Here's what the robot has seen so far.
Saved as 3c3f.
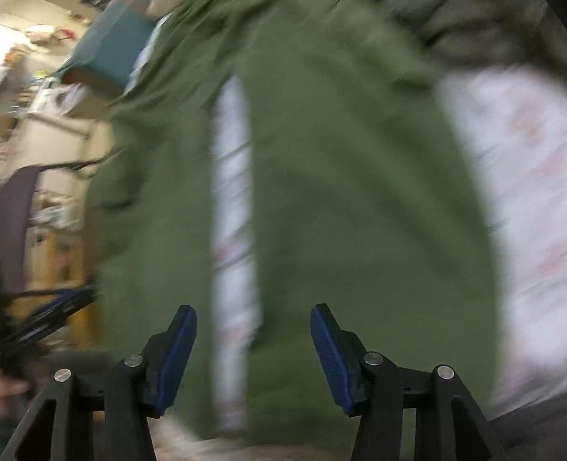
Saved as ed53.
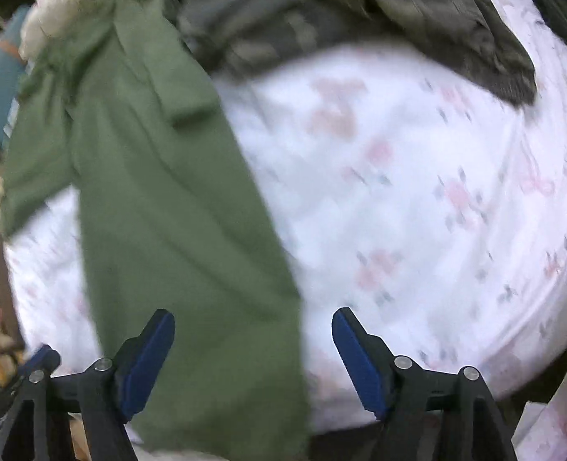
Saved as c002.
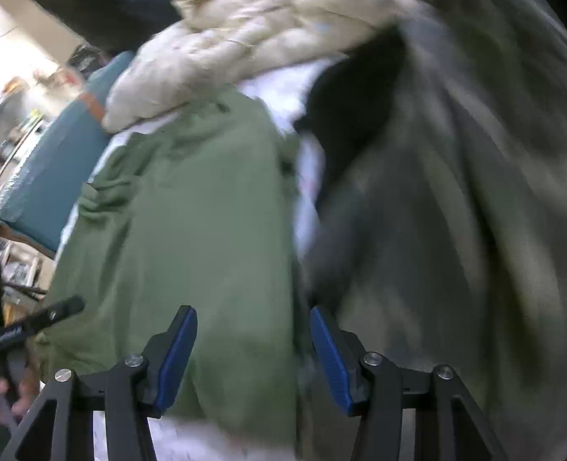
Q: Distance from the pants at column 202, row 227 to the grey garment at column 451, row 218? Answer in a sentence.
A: It comes to 232mm.
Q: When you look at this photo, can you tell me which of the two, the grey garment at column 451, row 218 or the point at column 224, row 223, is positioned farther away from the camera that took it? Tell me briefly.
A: Looks like the point at column 224, row 223.
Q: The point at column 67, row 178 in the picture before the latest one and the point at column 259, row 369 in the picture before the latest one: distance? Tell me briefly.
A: ~340mm
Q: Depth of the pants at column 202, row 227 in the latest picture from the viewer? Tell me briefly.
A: Close to 265mm.
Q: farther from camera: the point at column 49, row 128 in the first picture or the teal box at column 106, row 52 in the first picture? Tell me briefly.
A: The point at column 49, row 128 in the first picture.
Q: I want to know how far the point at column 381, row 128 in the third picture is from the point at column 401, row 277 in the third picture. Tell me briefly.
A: Approximately 94mm.
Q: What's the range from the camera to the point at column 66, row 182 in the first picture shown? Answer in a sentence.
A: The depth is 1721mm.
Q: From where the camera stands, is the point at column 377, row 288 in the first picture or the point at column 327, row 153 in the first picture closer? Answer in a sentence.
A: The point at column 377, row 288 in the first picture is closer to the camera.
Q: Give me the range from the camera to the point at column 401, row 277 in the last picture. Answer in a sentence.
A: I'd say 131mm.
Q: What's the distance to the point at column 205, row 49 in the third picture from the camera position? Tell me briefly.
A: 430mm, roughly.
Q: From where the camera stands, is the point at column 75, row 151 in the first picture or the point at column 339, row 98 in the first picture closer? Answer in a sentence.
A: That's the point at column 339, row 98 in the first picture.
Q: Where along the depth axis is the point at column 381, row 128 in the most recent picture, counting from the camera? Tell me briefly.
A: Close to 152mm.
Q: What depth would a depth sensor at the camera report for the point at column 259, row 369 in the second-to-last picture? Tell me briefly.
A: About 178mm.
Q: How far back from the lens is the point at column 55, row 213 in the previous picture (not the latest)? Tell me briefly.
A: Maybe 255mm.
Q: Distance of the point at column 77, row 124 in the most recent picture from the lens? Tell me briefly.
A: 479mm, roughly.
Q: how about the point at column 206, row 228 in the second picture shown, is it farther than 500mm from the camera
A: no
